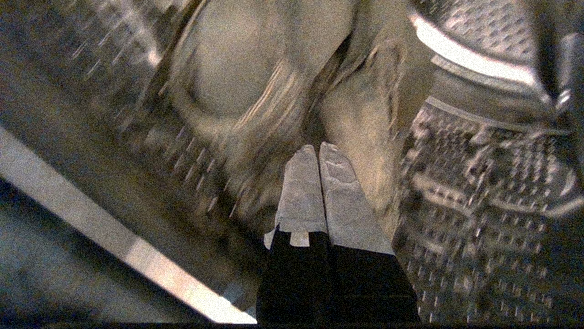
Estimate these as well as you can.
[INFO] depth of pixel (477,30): 0.343 meters
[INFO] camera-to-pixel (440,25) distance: 0.348 meters
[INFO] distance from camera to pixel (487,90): 0.358 meters
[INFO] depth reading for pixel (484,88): 0.358 meters
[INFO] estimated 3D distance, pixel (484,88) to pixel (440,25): 0.094 meters
